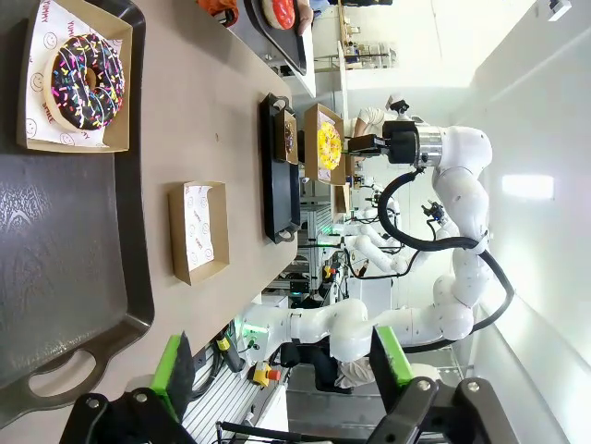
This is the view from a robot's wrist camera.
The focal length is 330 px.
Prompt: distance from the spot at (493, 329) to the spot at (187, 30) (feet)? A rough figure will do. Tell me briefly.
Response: Looks like 14 ft.

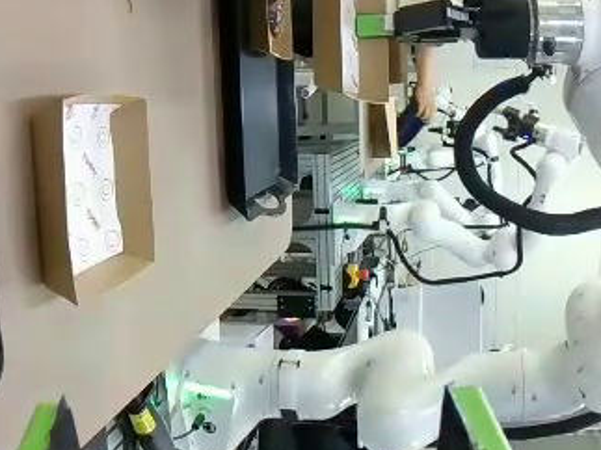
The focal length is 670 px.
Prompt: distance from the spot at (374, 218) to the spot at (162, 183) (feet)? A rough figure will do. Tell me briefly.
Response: Looks like 8 ft.

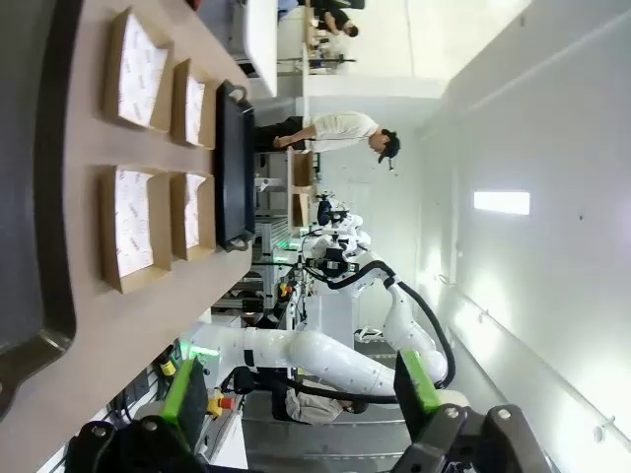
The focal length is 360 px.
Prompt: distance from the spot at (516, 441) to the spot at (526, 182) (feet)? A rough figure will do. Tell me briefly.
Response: Looks like 10 ft.

